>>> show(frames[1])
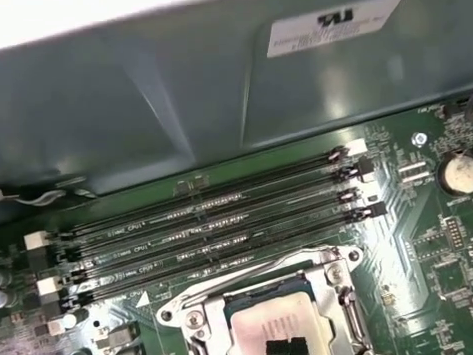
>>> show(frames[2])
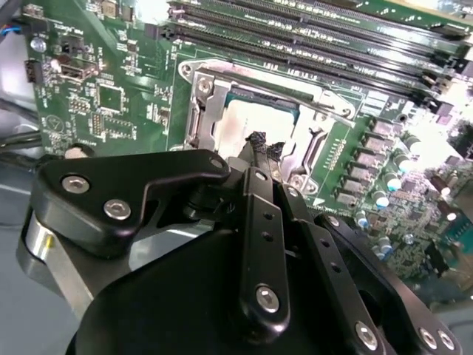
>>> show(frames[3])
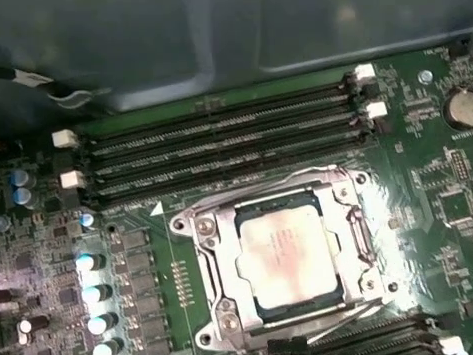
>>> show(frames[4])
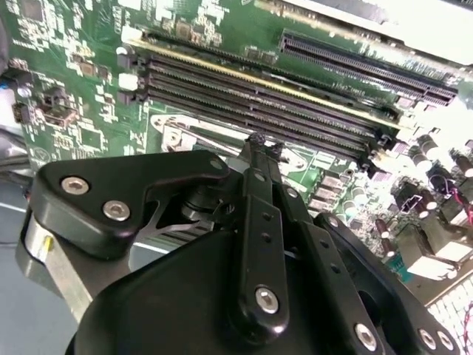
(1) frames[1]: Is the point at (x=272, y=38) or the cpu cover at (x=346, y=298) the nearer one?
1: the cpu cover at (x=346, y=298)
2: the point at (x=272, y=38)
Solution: 2
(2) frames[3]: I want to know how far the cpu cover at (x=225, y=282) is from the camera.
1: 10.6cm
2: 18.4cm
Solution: 2
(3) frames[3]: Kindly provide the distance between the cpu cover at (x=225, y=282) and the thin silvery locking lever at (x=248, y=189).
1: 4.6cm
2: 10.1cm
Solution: 1
